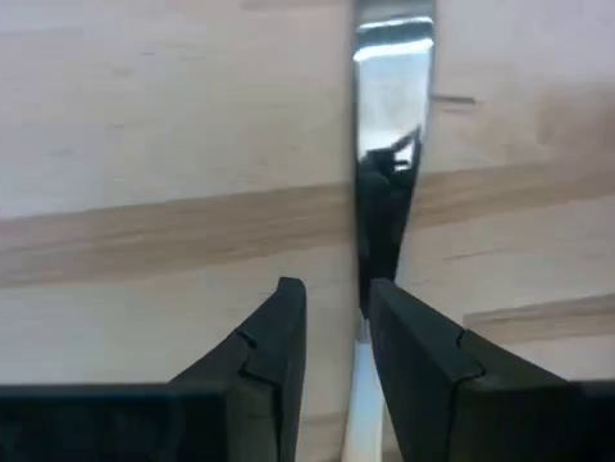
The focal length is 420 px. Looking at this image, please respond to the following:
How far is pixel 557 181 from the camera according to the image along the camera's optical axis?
133 mm

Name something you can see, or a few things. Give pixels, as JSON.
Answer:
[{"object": "shiny knife blade", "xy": [392, 90]}]

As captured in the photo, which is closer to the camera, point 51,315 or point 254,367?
point 254,367

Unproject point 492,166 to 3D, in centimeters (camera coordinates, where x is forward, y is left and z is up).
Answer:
(13.1, -5.8, 2.0)

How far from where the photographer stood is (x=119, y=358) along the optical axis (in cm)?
14.4

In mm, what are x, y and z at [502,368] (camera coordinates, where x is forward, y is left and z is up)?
(61, -29, -20)

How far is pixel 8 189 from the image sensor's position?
4.90 inches

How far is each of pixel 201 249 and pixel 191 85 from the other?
2.01 inches

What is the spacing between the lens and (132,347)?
0.470 ft

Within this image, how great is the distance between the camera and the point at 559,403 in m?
0.038

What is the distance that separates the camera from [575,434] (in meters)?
0.037

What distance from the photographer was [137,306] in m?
0.141

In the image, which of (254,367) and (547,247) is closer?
(254,367)

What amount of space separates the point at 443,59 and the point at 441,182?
0.119 ft

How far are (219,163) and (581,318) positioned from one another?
135 mm

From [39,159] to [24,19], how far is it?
3.8 cm

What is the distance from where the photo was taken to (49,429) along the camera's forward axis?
0.115ft
